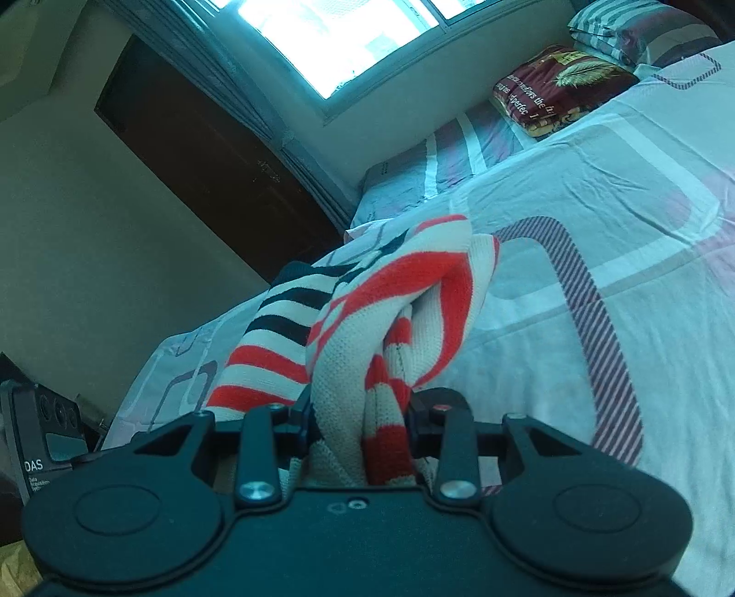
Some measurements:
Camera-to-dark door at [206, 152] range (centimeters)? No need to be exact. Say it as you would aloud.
one hundred ninety-one centimetres

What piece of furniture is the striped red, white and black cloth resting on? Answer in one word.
Bed

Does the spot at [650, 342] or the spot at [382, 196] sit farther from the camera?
the spot at [382, 196]

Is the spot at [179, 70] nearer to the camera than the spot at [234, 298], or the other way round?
the spot at [179, 70]

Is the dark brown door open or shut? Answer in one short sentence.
The dark brown door is shut.

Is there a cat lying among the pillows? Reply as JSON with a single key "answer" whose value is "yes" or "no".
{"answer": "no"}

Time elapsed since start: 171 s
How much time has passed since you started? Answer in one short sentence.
171 seconds have passed since I started.

